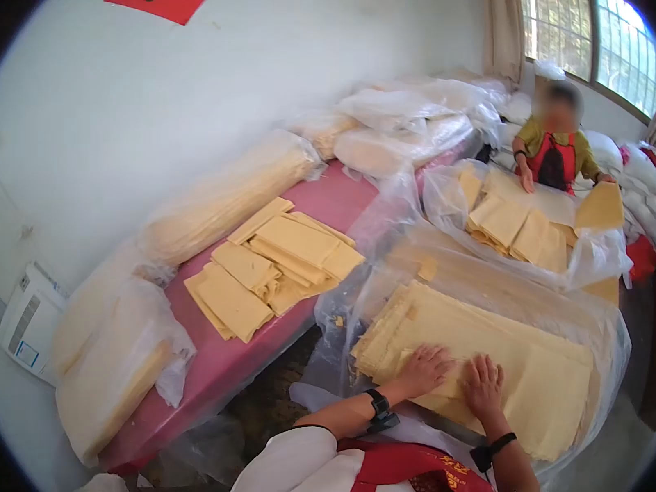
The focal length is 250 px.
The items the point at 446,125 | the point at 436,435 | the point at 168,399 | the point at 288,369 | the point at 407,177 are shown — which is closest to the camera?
the point at 436,435

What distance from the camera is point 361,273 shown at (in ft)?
2.523

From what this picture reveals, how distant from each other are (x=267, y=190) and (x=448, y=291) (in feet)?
2.397

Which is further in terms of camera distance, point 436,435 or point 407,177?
point 407,177

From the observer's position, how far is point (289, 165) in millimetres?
938

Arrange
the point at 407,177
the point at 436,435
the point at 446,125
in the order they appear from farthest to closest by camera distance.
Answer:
the point at 446,125 → the point at 407,177 → the point at 436,435

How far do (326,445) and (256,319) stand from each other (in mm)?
376

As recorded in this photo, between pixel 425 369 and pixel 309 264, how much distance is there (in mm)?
400

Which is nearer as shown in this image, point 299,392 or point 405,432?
point 405,432

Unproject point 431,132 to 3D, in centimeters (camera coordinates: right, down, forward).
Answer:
(43.6, -48.4, 92.6)

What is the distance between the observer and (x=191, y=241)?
795 millimetres

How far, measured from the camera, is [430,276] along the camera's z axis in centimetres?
76.1

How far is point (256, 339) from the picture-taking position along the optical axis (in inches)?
23.81

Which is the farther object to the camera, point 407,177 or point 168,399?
point 407,177

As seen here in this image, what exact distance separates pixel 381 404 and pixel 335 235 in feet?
1.520

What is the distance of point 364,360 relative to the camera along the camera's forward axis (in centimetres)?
61.7

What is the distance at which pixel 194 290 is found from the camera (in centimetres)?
69.5

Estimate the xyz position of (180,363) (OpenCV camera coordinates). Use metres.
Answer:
(-0.403, 0.317, 0.539)

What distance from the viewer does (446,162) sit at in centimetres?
103.0

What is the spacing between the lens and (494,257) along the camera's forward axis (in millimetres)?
693

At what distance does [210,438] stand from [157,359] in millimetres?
534

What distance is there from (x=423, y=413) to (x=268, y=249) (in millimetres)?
634

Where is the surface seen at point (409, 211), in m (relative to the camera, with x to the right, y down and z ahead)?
(0.258, -0.110, 0.758)
